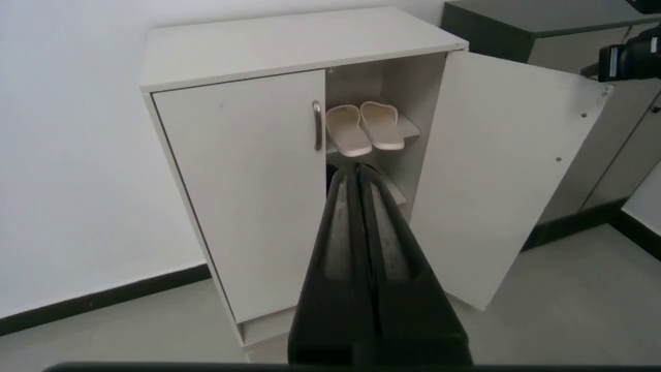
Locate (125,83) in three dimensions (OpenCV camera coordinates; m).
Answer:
(-0.457, -0.240, 0.742)

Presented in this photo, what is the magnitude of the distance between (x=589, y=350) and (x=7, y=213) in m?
1.798

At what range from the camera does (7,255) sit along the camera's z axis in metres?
0.912

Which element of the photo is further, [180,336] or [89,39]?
[180,336]

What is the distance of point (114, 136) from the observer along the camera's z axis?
0.809 m

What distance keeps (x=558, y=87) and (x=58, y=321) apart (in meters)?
1.550

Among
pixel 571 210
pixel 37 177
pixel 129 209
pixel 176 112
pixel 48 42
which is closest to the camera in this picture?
pixel 176 112

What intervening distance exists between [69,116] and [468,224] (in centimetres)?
99.9

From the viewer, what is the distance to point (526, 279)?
1322mm

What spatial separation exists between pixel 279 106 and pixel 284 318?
0.809m

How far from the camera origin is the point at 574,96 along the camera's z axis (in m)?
0.621

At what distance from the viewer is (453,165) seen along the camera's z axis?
83.0 cm

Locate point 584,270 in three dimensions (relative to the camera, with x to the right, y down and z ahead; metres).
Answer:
(1.044, 0.327, 1.368)

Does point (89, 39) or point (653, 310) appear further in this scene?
point (653, 310)

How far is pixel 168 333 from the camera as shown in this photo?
109.6 cm

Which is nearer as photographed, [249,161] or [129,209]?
[249,161]

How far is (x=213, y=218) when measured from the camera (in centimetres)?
72.1

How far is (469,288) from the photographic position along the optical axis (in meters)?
1.033

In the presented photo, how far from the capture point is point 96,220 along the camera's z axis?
94.0 cm

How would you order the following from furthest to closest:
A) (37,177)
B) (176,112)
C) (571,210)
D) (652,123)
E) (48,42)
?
(571,210) → (652,123) → (37,177) → (48,42) → (176,112)

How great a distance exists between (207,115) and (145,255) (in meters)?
0.744

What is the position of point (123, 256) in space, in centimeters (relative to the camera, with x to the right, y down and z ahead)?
(-65.8, 21.0, 105.8)

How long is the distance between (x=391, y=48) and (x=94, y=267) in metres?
1.079
